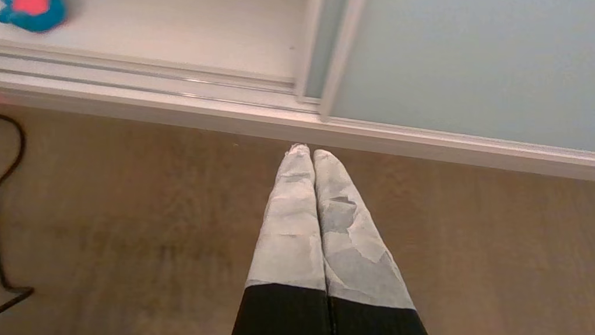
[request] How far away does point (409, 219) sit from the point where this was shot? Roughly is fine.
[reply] 781 mm
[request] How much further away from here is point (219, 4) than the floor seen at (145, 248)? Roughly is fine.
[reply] 192 mm
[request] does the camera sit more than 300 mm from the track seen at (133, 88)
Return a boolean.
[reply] True
